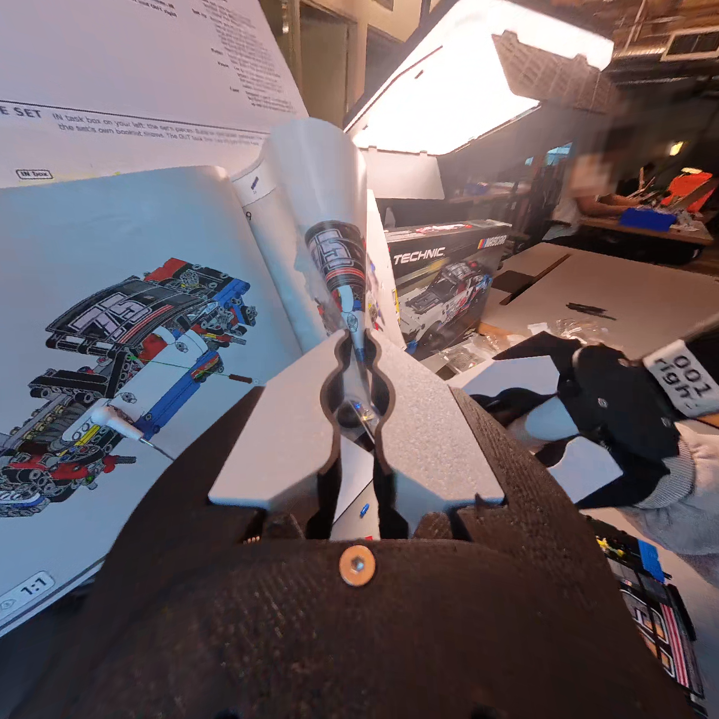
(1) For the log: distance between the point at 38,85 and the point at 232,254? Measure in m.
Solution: Straight line: 0.120 m.
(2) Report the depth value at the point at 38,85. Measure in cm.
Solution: About 16.0 cm from the camera.
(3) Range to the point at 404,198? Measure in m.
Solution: About 0.522 m from the camera.
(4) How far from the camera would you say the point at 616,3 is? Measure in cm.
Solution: That's 448.3 cm.
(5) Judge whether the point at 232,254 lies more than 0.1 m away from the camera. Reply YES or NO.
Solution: YES
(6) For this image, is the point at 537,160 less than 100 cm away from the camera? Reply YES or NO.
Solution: YES
